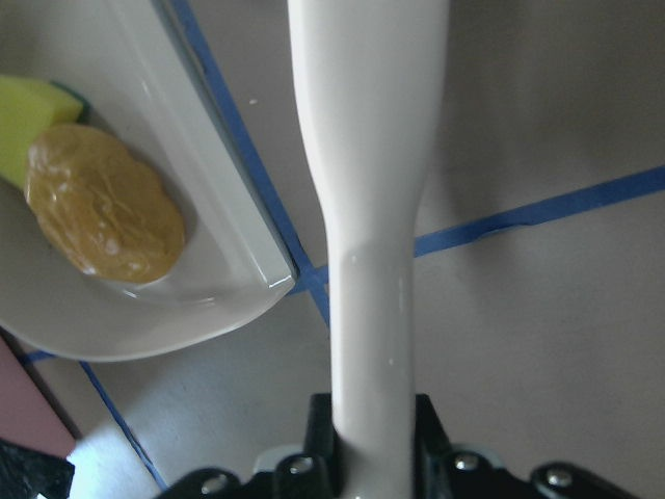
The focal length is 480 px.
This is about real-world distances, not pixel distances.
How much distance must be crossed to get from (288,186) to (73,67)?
0.467 feet

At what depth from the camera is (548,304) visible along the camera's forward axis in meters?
0.226

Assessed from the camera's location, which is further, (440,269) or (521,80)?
(440,269)

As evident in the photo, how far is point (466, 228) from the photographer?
22.6 centimetres

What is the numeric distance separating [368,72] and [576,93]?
114 millimetres

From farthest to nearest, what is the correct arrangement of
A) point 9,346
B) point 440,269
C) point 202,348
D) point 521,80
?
point 9,346, point 202,348, point 440,269, point 521,80

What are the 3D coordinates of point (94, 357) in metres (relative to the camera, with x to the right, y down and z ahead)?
(-0.147, 0.066, 0.287)

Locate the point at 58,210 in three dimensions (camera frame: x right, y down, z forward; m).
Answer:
(-0.141, -0.018, 0.241)

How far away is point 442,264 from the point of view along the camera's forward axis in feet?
0.783

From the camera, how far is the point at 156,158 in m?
0.275

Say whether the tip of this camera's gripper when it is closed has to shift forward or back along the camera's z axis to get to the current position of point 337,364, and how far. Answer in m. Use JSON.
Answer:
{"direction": "back", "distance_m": 0.031}

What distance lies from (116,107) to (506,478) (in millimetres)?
264

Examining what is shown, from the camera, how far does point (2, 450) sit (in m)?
0.394

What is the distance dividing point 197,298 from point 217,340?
3.4 cm

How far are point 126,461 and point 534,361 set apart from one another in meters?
0.374

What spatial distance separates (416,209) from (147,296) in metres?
0.248

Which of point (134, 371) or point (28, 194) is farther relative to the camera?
point (134, 371)

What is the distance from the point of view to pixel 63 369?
1.347ft

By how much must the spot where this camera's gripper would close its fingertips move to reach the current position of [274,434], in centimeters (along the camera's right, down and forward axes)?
(-5.6, 7.3, 18.1)

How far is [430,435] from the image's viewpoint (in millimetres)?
130

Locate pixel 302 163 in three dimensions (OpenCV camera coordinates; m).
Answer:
(-0.018, -0.042, 0.242)

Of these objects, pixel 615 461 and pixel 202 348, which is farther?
pixel 202 348

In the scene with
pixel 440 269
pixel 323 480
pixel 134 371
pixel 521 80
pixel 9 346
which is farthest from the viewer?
pixel 9 346

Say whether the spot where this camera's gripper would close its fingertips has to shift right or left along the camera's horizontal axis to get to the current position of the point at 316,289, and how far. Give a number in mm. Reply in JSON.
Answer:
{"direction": "left", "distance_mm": 24}

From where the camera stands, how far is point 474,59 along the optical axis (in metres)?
0.194

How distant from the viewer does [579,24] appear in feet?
0.578

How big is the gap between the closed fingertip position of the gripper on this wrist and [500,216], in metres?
0.113
